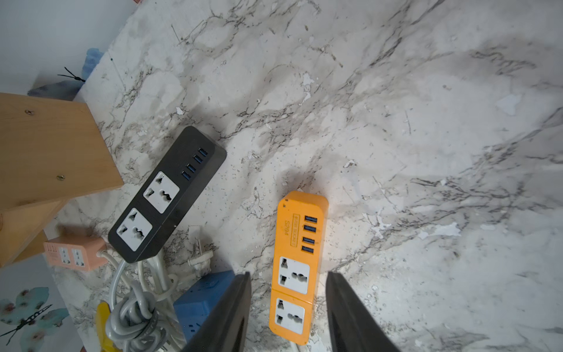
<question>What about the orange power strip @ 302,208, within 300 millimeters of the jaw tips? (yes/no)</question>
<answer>yes</answer>
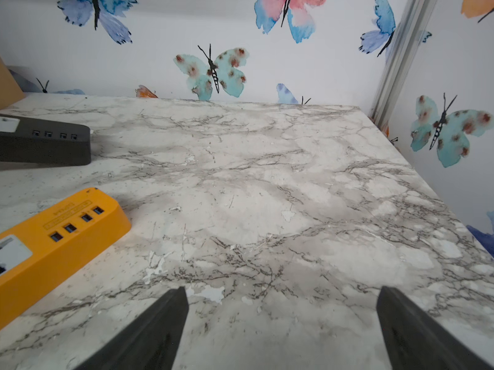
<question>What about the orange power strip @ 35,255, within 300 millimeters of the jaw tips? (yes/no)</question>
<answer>yes</answer>
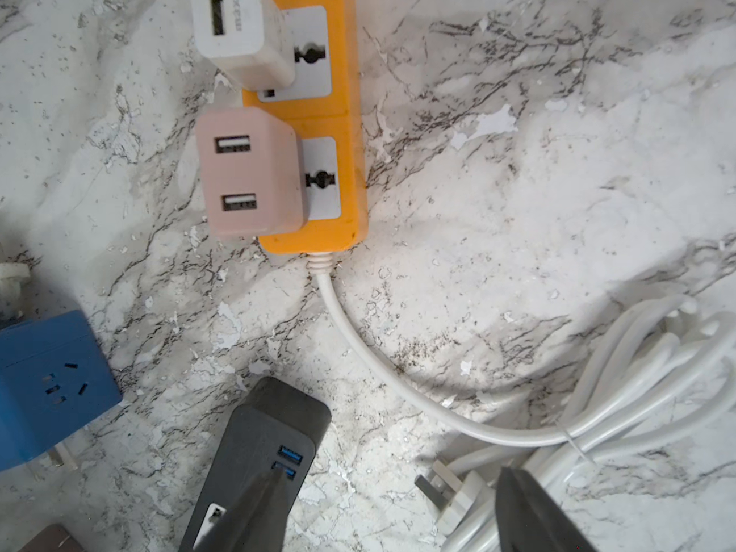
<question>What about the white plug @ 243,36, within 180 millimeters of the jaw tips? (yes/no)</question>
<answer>yes</answer>
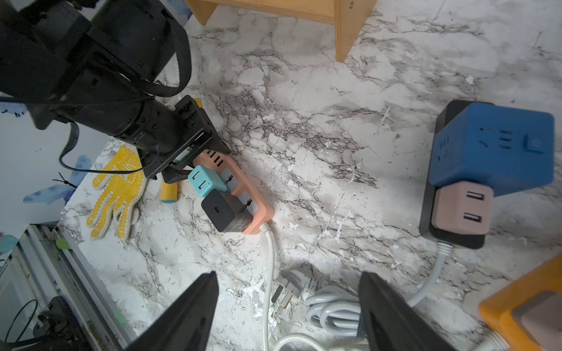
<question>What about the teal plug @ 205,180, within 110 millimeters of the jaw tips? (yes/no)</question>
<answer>no</answer>
